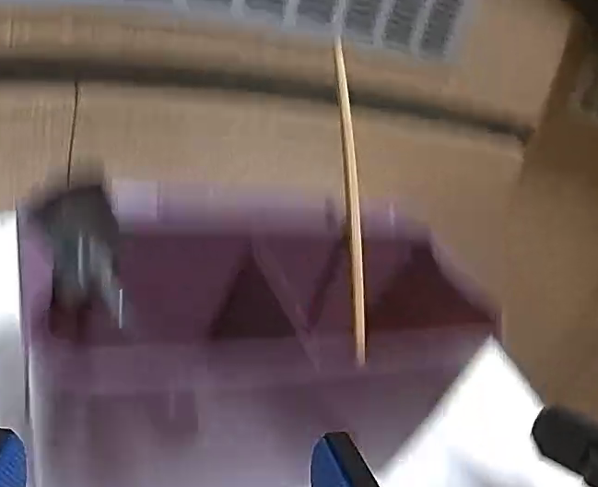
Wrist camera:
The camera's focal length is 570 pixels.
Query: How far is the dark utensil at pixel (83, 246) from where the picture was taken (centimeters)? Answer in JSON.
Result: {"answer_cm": 18.5}
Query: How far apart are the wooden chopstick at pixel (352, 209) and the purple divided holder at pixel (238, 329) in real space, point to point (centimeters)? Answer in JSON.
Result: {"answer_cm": 7.2}
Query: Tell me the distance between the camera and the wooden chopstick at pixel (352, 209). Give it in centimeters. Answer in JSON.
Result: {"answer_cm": 24.9}
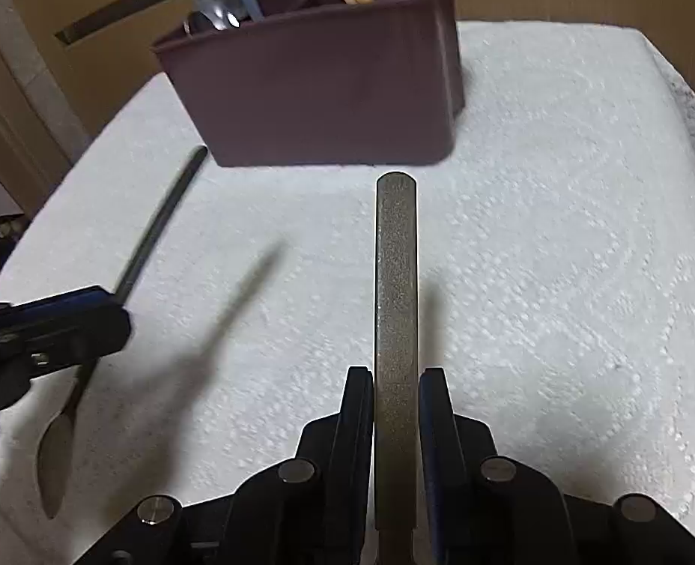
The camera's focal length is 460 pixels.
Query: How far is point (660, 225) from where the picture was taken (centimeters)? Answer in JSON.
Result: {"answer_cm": 18.8}
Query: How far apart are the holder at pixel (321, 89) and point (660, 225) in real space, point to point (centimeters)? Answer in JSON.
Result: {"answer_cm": 19.3}
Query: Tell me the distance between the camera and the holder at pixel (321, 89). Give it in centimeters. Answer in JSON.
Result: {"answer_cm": 23.9}
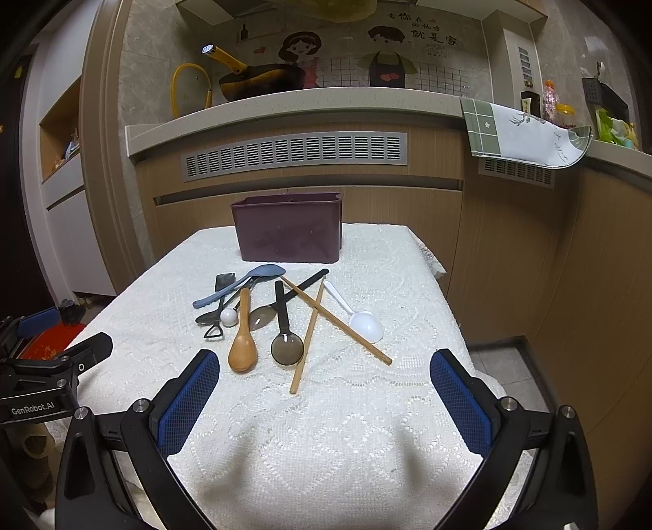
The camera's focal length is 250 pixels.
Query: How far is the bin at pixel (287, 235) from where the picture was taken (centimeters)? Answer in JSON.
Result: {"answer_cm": 40.1}
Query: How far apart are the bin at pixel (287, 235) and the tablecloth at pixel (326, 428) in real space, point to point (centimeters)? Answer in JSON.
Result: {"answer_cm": 30.4}
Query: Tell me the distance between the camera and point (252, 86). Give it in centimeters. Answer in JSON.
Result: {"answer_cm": 59.4}
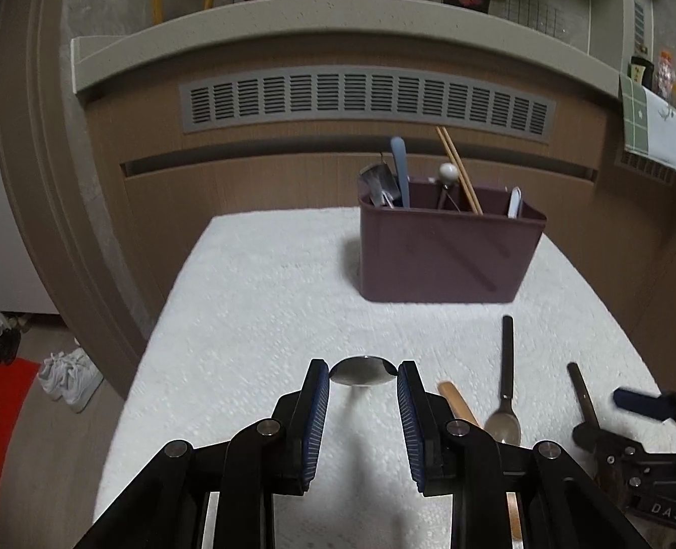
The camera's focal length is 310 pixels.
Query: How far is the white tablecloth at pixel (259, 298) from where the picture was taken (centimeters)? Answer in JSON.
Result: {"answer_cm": 31.8}
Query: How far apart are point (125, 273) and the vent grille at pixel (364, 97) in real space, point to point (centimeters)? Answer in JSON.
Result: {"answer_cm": 54.2}
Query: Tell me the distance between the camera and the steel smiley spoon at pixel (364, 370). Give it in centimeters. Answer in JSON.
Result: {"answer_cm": 12.5}
